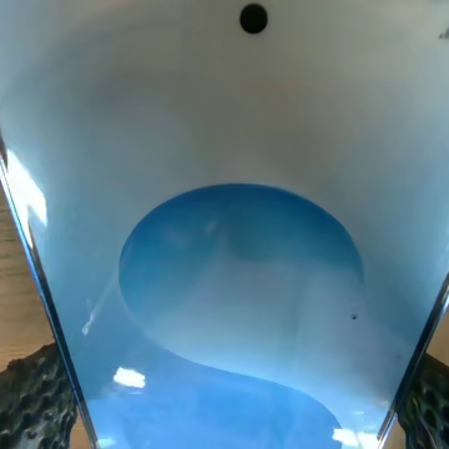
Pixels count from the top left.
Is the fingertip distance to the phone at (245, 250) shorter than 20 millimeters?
No
